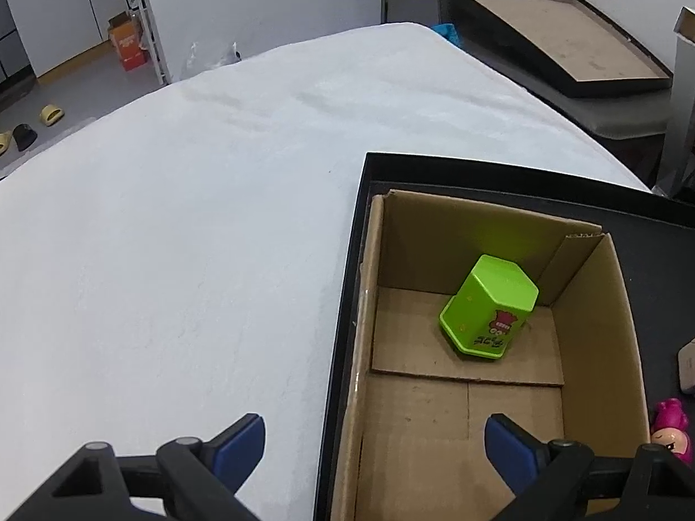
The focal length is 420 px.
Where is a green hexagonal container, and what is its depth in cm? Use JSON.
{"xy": [489, 308], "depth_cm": 25.4}
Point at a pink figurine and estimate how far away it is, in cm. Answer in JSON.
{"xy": [671, 435], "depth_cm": 24.3}
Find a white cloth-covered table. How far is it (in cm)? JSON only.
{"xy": [158, 239], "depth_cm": 36.5}
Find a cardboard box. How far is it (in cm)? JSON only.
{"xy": [598, 328], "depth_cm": 24.2}
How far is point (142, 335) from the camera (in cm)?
31.1
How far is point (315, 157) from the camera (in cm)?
42.3
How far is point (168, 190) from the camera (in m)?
0.402
